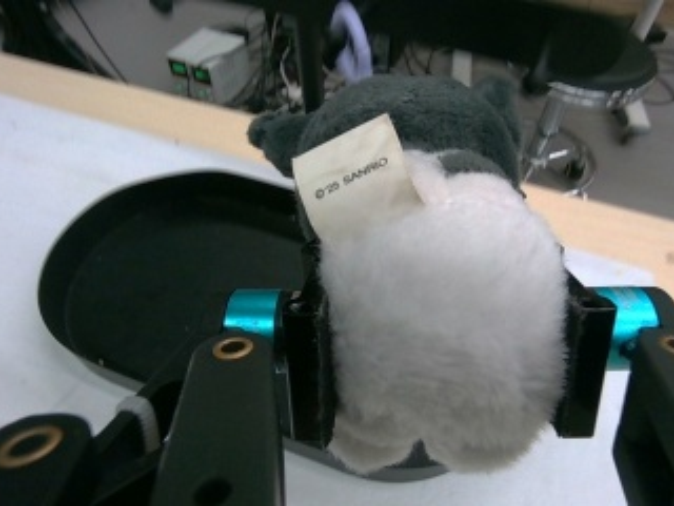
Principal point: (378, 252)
[request] Determine the vector, in centimeters, from the camera's origin to the paper tag, with components along x right, y down, z forward.
[reply] (-0.3, -1.0, 7.7)
[request] so where's the plush toy relative to the camera? x, y, z please, in centimeters, axes x right, y down, z forward.
[reply] (1.0, 0.5, 7.2)
